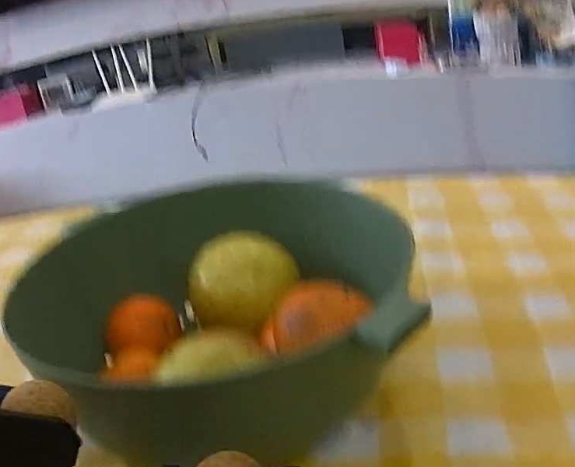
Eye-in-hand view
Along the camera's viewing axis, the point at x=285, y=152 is 1.75 m out.
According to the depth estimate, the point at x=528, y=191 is 0.51 m from the camera.
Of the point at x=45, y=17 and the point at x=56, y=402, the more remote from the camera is the point at x=45, y=17.
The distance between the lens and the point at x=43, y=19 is 1.84 m.
